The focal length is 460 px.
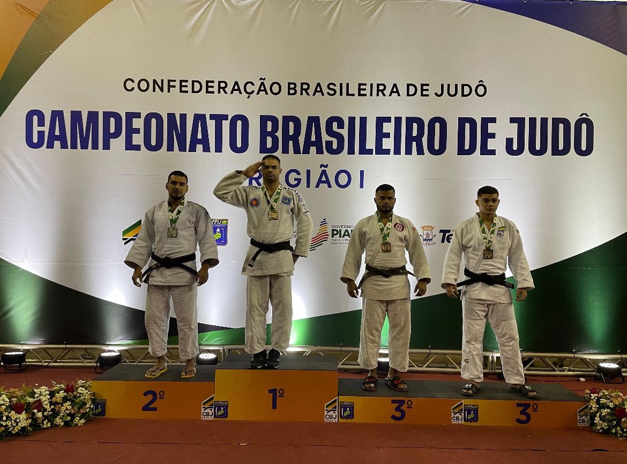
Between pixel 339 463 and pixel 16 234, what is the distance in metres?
4.08

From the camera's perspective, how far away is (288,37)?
4844 mm

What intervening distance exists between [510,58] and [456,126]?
35.8 inches

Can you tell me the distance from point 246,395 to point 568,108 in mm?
4293

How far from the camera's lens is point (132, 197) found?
15.8 ft

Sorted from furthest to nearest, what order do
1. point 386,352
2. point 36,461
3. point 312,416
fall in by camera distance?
1. point 386,352
2. point 312,416
3. point 36,461

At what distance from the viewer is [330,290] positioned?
15.9 feet

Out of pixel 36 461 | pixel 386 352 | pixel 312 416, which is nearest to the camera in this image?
pixel 36 461

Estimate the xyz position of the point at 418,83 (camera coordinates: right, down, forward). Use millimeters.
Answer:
(1103, -1563, 4848)

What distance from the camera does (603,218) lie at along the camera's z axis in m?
4.84

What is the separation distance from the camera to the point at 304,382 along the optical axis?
3.48 metres

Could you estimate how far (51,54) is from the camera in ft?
15.9

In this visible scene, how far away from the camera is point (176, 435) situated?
10.4ft

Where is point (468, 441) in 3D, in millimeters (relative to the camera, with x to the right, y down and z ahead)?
(1059, 1436, 3154)

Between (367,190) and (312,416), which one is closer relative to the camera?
(312,416)

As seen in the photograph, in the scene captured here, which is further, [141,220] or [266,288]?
[141,220]

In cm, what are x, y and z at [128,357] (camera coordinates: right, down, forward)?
(-199, 135, 495)

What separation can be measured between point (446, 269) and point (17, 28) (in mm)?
4998

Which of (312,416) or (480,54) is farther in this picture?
(480,54)

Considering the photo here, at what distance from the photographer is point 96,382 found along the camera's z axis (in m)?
3.50

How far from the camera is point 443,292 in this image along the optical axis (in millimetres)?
4898

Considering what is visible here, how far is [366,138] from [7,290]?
4096mm

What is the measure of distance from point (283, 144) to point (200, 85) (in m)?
1.06
